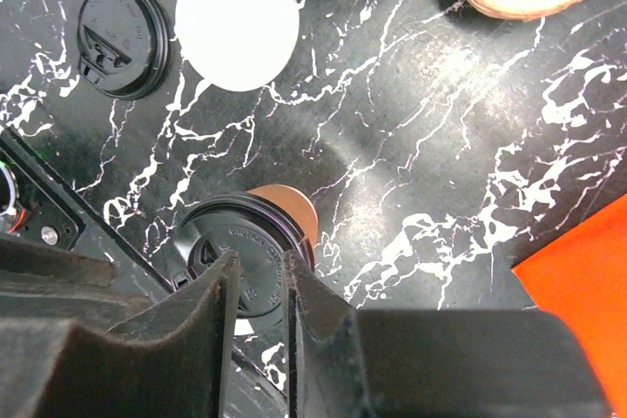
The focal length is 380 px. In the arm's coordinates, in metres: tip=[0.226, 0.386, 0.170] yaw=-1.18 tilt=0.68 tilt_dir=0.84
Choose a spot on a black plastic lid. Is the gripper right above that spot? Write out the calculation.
Black plastic lid: pixel (121, 32)
Where the gripper would land: (331, 185)
Offset right in the picture ≈ -0.163 m
Offset up in the picture ≈ 0.114 m
Picture right, in the arm's axes = (cos(yaw), sin(yaw)) = (cos(-1.18), sin(-1.18)) = (0.381, -0.925)
Picture up, in the arm's axes = (-sin(yaw), cos(yaw)) = (0.925, 0.381)
Move = offset right × picture right + offset up × picture up = -0.163 × (0.381, -0.925) + 0.114 × (0.925, 0.381) = (0.043, 0.194) m
Target = tip + move = (0.226, 0.386) + (0.043, 0.194) = (0.269, 0.580) m
Distance to move = √(0.043² + 0.194²) = 0.199 m
Lined up (within 0.02 m)? 0.199 ≥ 0.02, so no
